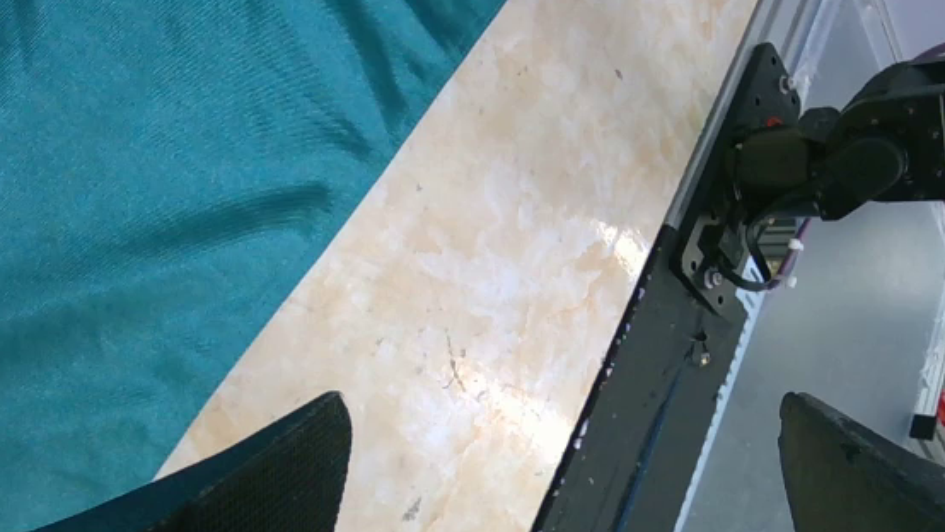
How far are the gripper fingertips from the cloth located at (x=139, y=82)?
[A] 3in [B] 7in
[B] 7in

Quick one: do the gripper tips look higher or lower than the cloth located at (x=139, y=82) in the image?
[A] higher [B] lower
[B] lower

